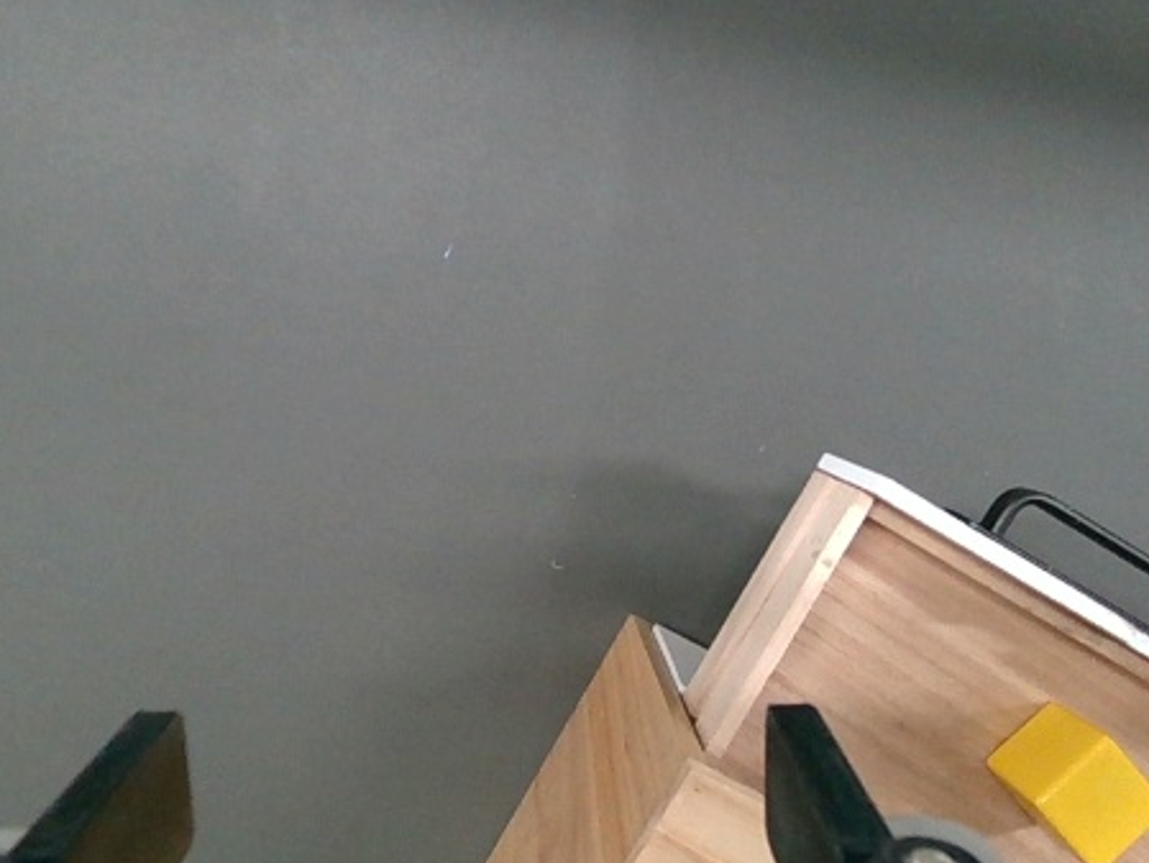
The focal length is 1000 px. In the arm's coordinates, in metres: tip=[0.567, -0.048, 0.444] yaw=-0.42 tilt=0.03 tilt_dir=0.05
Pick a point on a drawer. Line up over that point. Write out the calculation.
Drawer: pixel (919, 674)
Going straight down, the gripper lands at: (509, 444)
Gap right in the image ~ 0.210 m
Gap up in the image ~ -0.111 m
Image right, in the arm's axes = (cos(yaw), sin(yaw)) = (cos(-0.42), sin(-0.42)) = (0.913, -0.408)
Image up, in the arm's axes = (-sin(yaw), cos(yaw)) = (0.408, 0.913)
Move = gap right * image right + gap up * image up = 0.210 * (0.913, -0.408) + (-0.111) * (0.408, 0.913) = (0.146, -0.187) m
New position = tip + move = (0.567, -0.048) + (0.146, -0.187) = (0.713, -0.235) m
Distance to move = sqrt(0.146**2 + (-0.187)**2) = 0.237 m
Lined up already (within 0.02 m)? 0.237 >= 0.02, so no
